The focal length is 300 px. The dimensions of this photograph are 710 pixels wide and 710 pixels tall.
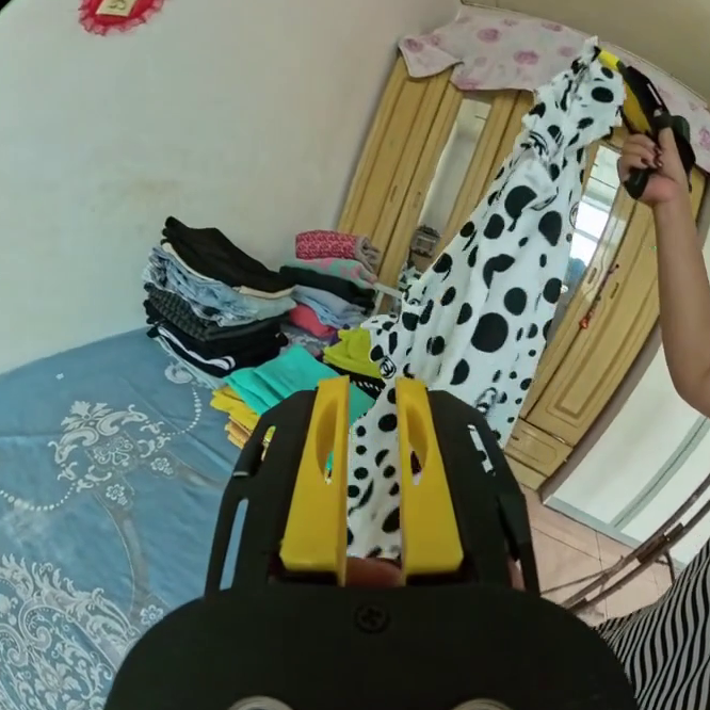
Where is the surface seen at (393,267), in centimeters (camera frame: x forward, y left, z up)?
(205.3, -26.5, 61.9)

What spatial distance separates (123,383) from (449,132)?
2.515 m

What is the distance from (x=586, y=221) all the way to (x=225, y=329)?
2.289 m

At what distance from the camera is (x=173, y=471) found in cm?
105.2

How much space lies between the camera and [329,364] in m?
1.806

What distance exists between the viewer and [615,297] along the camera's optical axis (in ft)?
4.903

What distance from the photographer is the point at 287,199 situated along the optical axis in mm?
2082

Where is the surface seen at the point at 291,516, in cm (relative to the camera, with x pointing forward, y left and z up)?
(6.7, 1.6, -4.0)

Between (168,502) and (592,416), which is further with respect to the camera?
(592,416)

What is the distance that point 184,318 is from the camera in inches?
59.78

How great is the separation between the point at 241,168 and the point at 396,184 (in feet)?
3.378

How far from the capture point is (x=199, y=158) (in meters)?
1.329

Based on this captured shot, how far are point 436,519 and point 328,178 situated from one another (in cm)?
275.2

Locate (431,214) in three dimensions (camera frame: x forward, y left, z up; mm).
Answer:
(1901, -502, 965)

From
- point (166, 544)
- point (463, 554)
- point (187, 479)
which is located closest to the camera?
point (463, 554)

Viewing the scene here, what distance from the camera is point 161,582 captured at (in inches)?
25.81

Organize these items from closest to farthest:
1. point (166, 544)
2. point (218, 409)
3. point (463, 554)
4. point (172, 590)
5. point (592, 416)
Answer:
point (463, 554) → point (172, 590) → point (166, 544) → point (218, 409) → point (592, 416)

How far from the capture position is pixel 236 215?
1762mm

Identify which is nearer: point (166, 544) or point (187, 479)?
point (166, 544)

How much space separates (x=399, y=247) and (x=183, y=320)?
4.773ft

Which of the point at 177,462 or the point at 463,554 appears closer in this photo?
the point at 463,554

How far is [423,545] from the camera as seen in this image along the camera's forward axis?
0.059 meters

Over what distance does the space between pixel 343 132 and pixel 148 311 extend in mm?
2024
